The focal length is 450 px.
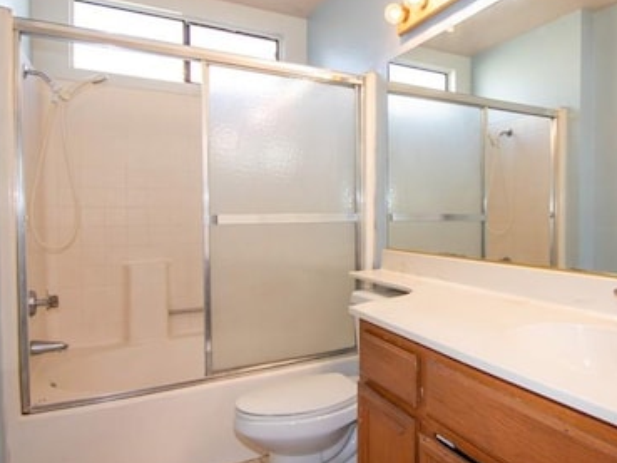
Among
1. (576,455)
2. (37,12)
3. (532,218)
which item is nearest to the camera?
(576,455)

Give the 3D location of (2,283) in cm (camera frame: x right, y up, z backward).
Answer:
(-101, -17, -177)

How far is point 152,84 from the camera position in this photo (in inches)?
117

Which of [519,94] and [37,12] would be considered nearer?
[519,94]

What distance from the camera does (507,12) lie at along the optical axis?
1.48 m

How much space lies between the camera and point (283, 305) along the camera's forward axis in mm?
2248

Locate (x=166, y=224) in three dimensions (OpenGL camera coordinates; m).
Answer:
(-0.83, 0.04, -3.00)

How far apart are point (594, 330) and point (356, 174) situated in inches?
58.8

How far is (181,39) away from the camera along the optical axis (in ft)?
10.2

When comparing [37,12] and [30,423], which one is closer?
[30,423]

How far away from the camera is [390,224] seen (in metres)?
2.22

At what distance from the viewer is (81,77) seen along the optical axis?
9.29 ft

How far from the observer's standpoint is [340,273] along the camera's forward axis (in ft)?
7.65

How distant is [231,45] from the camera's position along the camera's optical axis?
3.21 m

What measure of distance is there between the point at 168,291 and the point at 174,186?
0.65m

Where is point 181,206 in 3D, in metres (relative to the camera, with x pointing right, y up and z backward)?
(-0.75, 0.16, -3.02)

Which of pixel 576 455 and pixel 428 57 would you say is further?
pixel 428 57

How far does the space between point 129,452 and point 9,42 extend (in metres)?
1.57

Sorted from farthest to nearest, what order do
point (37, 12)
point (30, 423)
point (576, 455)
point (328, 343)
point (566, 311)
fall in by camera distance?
point (37, 12) > point (328, 343) > point (30, 423) > point (566, 311) > point (576, 455)

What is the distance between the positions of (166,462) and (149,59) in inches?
90.2

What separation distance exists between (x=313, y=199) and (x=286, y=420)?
1055mm

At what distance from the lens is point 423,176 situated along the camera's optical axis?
210 cm

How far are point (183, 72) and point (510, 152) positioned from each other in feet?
7.51
